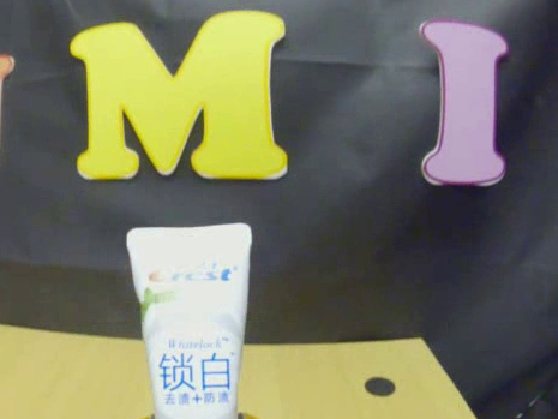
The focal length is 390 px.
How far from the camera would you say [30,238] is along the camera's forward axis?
0.62 metres

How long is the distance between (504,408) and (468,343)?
0.32 meters

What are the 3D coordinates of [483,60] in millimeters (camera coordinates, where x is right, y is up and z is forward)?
(362, 293, 548)

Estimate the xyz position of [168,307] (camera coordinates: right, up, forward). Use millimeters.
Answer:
(-33, -34, 111)

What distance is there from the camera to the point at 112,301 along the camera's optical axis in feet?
2.15

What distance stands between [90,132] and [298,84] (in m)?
0.36

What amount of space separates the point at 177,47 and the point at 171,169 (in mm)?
238

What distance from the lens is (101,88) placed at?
0.58m

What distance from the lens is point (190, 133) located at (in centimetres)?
60.2

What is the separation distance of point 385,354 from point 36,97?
33.58 inches

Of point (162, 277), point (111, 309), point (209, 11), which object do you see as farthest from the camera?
point (111, 309)

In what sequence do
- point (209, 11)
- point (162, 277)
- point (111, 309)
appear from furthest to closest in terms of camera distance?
point (111, 309), point (209, 11), point (162, 277)

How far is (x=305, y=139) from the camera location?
1.959ft

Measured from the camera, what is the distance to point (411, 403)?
0.52 m

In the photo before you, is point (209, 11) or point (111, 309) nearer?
point (209, 11)

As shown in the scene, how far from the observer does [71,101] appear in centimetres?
59.2

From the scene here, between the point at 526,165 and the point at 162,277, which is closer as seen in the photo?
the point at 162,277

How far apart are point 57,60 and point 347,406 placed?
2.747 ft

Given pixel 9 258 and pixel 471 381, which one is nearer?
pixel 9 258

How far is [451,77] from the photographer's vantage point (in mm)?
559

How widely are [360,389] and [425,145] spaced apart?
0.45 m

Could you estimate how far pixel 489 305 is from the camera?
2.191ft

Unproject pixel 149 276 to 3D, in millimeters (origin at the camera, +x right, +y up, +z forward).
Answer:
(-40, -23, 113)
